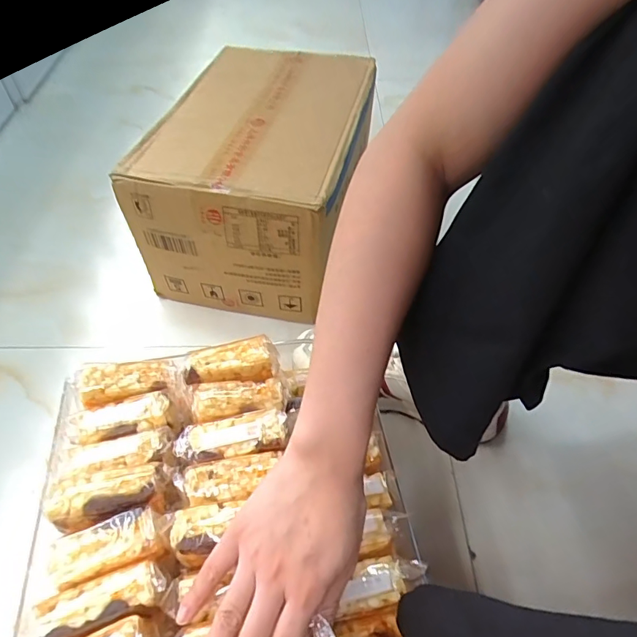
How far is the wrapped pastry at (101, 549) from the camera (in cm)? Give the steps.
Opposite edges: (47, 567), (168, 525)
Real size ≈ 8.9 cm
Apparent size = √((168 - 47)² + (567 - 525)²) = 128 px
Focal length ≈ 450 px
Distance from the camera = focal length · real size / apparent size = 450 · 8.9 / 128 = 31.3 cm
